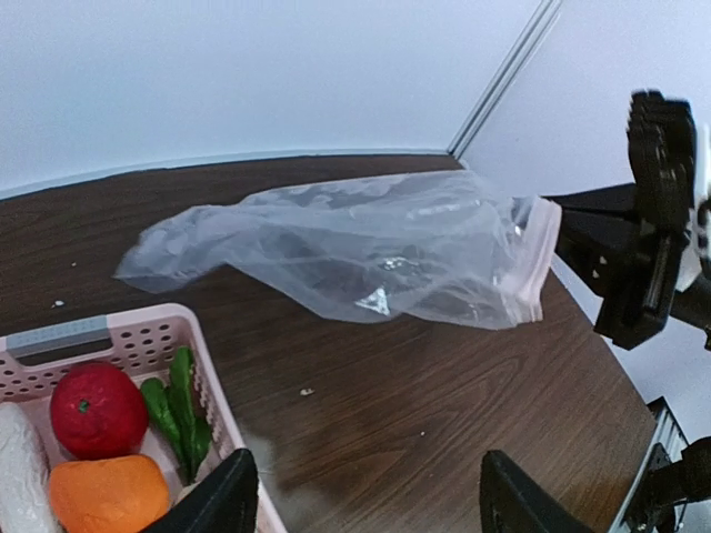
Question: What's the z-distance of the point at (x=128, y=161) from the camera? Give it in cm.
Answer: The distance between the lens and the point at (x=128, y=161) is 41.4 centimetres.

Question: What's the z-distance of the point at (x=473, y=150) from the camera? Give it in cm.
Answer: The distance between the lens and the point at (x=473, y=150) is 79.7 centimetres.

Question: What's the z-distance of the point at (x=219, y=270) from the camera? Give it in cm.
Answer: The distance between the lens and the point at (x=219, y=270) is 37.4 centimetres.

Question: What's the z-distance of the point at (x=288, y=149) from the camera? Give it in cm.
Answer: The distance between the lens and the point at (x=288, y=149) is 56.3 centimetres.

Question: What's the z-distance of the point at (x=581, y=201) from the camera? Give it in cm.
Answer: The distance between the lens and the point at (x=581, y=201) is 17.9 centimetres.

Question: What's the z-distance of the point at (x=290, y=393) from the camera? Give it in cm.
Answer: The distance between the lens and the point at (x=290, y=393) is 32.5 centimetres.

